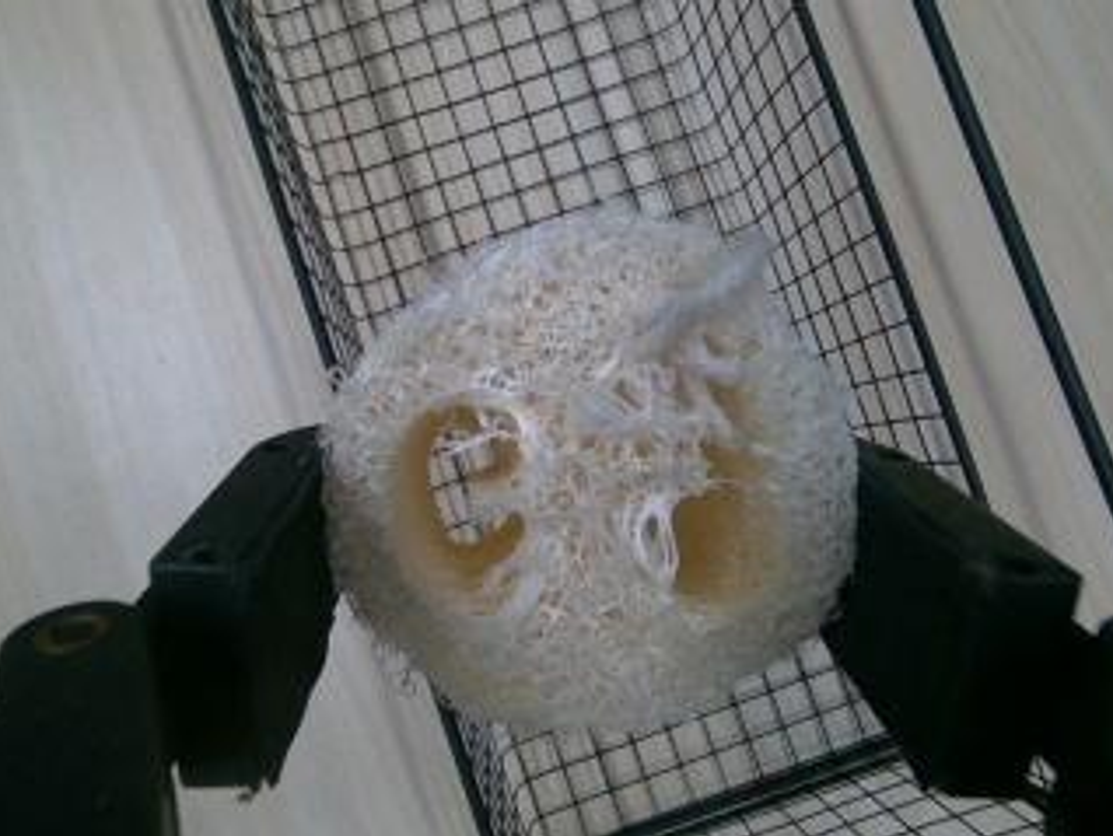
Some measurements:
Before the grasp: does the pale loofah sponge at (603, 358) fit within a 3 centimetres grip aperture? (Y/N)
N
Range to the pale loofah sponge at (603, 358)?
7.1 centimetres
